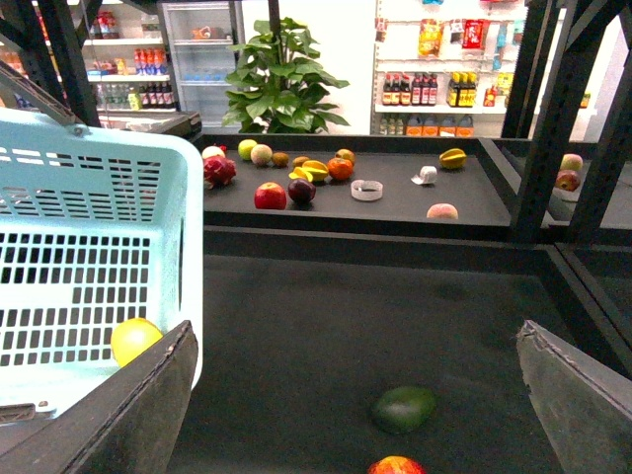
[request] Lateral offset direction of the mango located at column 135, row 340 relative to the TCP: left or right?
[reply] Left, judging by the image.
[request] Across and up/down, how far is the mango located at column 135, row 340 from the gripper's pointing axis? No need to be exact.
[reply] It's 0.21 metres to the left and 0.24 metres down in the gripper's frame.
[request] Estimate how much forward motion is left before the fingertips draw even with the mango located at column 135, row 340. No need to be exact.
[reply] The mango located at column 135, row 340: 0.25 metres.
